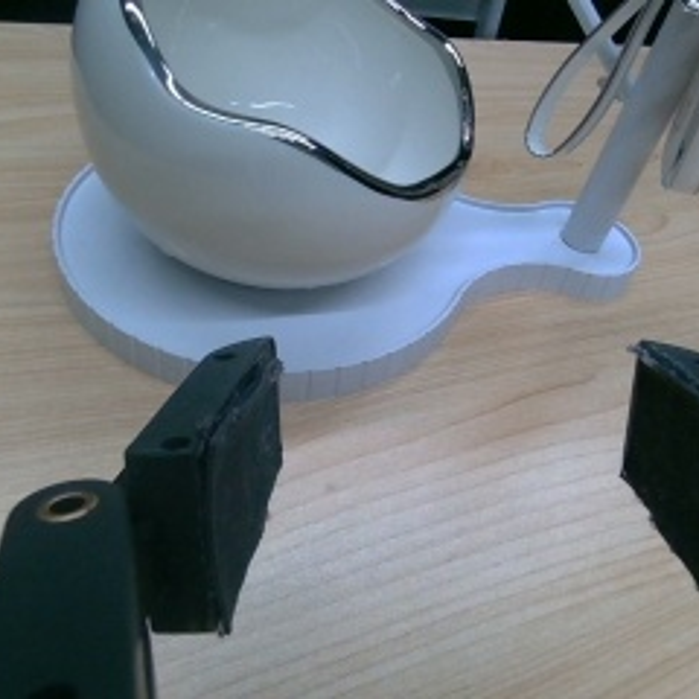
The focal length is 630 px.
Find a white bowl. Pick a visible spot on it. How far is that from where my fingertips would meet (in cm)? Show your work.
Where the fingertips would meet: at (447, 391), depth ~ 11.4 cm
White bowl: at (272, 147), depth ~ 16.9 cm
Forward = object depth - fingertip depth = 16.9 - 11.4 = 5.5 cm
Right of the fingertips ~ -4.2 cm
Down from the fingertips ~ -6.2 cm
Straight-line distance = sqrt(forward**2 + right**2 + down**2) = sqrt(5.5**2 + (-4.2)**2 + (-6.2)**2) = 9.3 cm
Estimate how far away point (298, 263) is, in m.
0.200
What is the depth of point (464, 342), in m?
0.259
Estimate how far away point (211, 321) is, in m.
0.223
